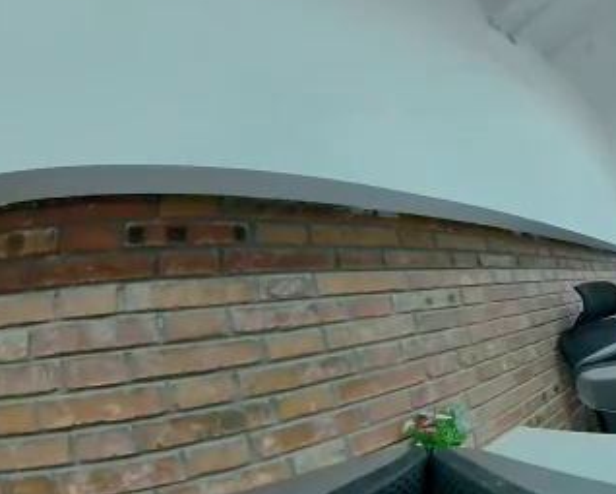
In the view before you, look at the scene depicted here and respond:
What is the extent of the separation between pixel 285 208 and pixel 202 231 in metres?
0.196

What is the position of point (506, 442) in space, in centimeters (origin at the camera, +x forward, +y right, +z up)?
(55.9, 51.3, -54.6)

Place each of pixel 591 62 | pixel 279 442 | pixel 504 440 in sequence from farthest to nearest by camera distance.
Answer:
pixel 591 62, pixel 504 440, pixel 279 442

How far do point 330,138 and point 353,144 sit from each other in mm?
56

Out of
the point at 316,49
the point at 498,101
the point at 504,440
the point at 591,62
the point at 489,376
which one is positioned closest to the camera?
the point at 504,440

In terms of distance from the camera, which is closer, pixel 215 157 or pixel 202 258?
pixel 215 157

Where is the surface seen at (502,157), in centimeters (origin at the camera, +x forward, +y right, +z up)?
(93.4, 69.0, 37.3)

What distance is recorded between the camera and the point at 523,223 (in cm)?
89.5

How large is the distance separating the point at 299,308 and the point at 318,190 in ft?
0.822

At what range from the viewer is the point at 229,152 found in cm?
57.8

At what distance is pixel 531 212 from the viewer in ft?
2.843

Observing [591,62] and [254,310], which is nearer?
[254,310]

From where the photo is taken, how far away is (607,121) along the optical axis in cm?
191.7

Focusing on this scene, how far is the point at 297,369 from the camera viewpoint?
58.2 cm

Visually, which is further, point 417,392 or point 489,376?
point 489,376

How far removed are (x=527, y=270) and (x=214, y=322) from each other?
119.5 centimetres

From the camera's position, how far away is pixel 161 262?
1.970 ft

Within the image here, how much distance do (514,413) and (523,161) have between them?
3.328 feet

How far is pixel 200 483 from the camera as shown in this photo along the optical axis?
44.3cm

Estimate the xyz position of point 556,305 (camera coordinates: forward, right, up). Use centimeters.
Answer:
(101.1, 114.3, -23.9)

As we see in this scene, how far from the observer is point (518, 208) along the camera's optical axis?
2.768 ft

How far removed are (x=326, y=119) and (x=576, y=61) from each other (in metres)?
3.189

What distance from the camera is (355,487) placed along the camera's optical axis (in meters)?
0.069
